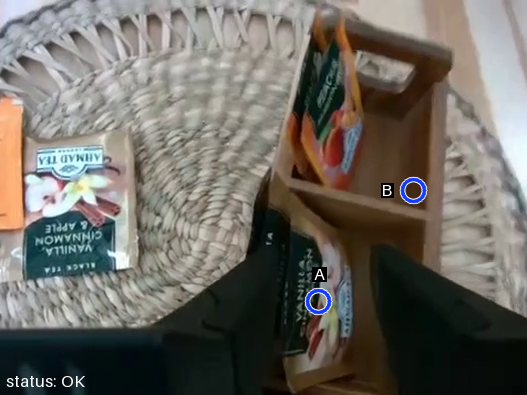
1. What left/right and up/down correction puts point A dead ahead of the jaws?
Left by 0.0cm, down by 3.1cm.
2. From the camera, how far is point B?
17.9cm.
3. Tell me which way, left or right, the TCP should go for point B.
Right.
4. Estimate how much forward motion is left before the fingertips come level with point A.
2.3cm.
